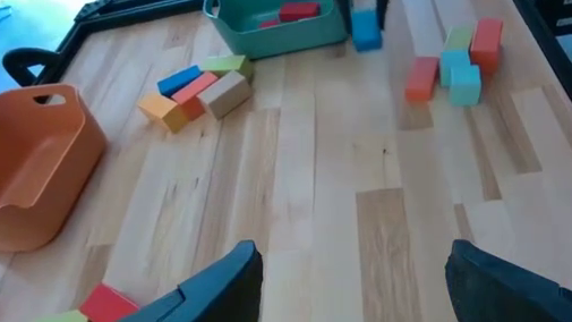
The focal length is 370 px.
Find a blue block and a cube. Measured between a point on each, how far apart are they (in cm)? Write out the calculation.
Blue block: pixel (365, 27), depth ≈ 40.9 cm
Cube: pixel (466, 86), depth ≈ 39.2 cm
Difference across the image ≈ 12.8 cm
Depth difference = 40.9 − 39.2 = 1.7 cm
Total distance = √(difference across the image² + depth difference²) = √(12.8² + 1.7²) = 12.9 cm
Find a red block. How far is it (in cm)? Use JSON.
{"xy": [488, 33], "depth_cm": 42.8}
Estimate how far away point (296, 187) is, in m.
0.394
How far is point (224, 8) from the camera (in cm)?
59.1
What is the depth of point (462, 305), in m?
0.094
